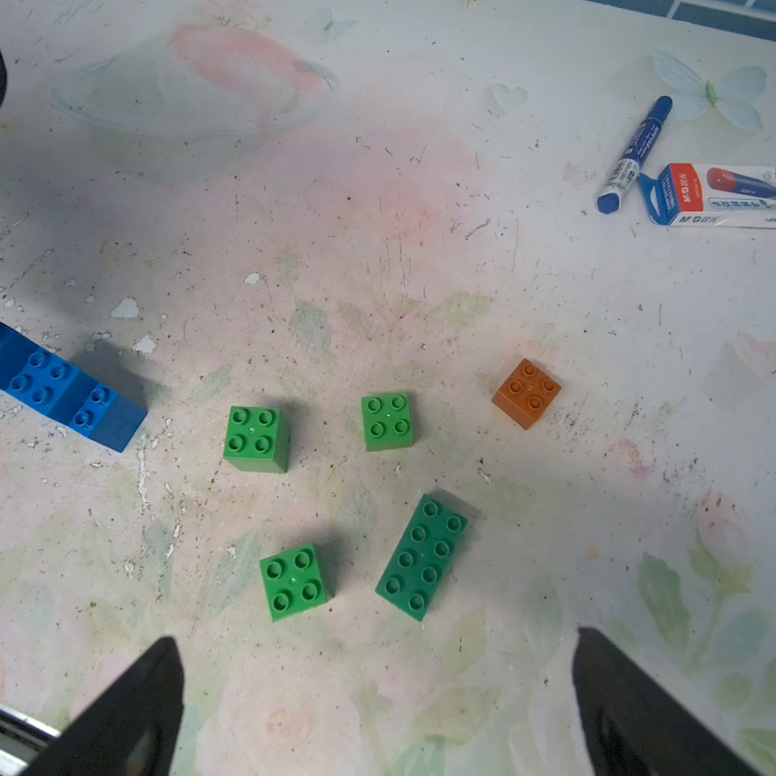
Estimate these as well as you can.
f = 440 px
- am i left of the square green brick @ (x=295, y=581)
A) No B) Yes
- A
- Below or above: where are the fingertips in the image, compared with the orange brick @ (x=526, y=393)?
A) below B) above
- A
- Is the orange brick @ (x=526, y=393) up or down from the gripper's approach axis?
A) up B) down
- B
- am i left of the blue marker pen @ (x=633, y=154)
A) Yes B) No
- A
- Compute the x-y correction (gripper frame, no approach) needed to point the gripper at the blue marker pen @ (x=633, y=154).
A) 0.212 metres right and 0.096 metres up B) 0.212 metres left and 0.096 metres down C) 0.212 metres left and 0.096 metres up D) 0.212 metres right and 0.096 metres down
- A
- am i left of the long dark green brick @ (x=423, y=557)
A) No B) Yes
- B
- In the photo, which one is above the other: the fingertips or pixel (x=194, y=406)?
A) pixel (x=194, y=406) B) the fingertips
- A
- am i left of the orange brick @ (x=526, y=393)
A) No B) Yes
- B
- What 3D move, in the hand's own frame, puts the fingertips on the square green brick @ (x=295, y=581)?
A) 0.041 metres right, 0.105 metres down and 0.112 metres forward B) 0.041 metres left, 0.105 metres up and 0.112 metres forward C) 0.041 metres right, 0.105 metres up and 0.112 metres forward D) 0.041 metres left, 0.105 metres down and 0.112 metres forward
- D
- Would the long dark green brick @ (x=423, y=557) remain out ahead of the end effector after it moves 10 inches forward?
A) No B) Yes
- A
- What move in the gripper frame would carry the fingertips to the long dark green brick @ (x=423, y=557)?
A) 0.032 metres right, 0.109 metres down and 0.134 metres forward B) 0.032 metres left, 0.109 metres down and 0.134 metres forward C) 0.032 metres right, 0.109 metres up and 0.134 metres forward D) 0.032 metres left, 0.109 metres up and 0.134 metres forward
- A
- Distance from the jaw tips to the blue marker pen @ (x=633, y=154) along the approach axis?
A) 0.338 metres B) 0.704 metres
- A
